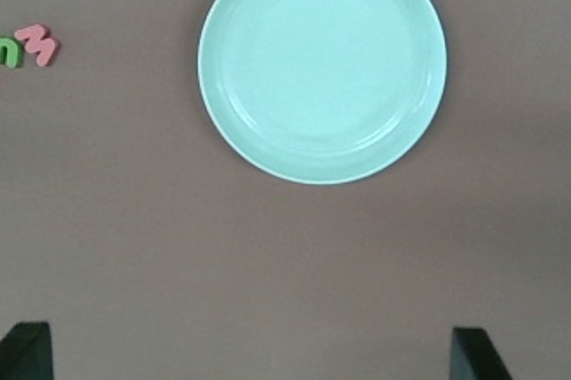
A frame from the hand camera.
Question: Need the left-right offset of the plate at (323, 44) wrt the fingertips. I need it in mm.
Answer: Probably 32 millimeters right.

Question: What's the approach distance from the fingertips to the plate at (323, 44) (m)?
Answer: 0.402 meters.

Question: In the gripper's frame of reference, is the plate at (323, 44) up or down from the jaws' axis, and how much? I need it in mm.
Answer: It's 55 millimeters up in the gripper's frame.

